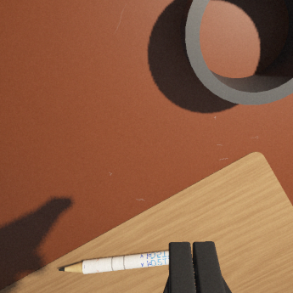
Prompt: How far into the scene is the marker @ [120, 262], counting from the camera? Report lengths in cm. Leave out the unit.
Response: 30.8

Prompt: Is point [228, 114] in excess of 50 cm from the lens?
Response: No.

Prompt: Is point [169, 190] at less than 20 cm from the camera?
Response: No.

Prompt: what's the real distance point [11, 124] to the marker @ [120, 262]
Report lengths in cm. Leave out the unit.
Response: 16.8

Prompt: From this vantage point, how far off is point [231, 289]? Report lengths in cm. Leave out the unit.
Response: 33.4

